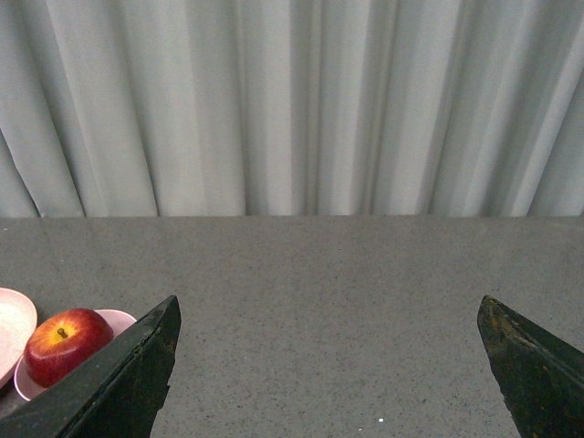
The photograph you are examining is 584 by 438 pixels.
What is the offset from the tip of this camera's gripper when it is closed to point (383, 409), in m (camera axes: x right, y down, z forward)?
(0.088, 0.172, 0.278)

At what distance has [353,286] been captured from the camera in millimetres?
545

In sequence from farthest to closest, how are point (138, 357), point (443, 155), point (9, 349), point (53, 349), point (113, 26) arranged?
point (443, 155) → point (113, 26) → point (9, 349) → point (53, 349) → point (138, 357)

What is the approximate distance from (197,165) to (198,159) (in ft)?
0.043

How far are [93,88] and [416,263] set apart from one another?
1.945 ft

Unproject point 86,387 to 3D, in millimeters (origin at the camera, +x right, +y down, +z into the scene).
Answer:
(-38, 30, 66)

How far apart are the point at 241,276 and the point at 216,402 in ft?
0.686

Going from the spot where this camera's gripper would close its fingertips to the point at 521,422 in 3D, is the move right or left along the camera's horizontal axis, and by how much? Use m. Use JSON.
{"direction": "right", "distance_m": 0.045}

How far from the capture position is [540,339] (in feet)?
0.259

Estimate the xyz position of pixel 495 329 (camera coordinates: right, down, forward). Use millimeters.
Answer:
(52, 27, 92)

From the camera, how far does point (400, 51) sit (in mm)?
624

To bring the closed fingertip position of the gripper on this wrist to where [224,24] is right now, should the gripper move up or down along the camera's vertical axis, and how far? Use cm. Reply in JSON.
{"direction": "up", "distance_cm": 33.2}

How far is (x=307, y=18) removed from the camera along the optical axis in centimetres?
58.1

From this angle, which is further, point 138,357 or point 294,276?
point 294,276

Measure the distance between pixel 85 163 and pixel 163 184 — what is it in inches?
5.52

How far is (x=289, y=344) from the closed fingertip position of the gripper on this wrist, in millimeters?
371

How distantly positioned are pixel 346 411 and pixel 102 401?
0.362 meters

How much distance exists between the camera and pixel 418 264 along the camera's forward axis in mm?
595

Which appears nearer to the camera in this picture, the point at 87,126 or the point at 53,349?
the point at 53,349

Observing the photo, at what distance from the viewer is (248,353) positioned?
435mm

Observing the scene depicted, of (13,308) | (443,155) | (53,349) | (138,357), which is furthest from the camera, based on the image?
(443,155)

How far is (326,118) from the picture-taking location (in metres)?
0.674

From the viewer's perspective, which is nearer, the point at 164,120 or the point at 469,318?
the point at 469,318

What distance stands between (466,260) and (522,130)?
292 millimetres

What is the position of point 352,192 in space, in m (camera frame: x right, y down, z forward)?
(0.121, -0.063, 0.732)

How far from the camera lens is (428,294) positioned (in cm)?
53.2

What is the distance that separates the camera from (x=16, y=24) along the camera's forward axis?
542 mm
